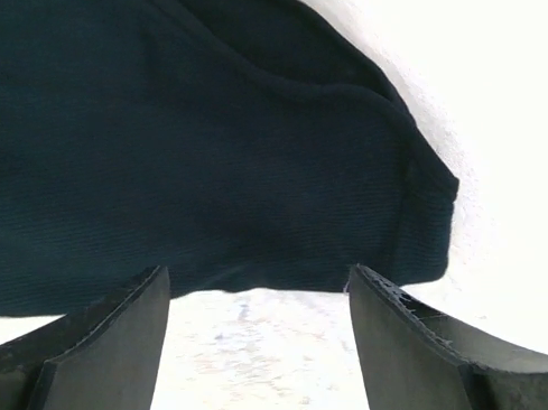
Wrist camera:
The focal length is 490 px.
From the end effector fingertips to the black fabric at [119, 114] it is 8 centimetres.
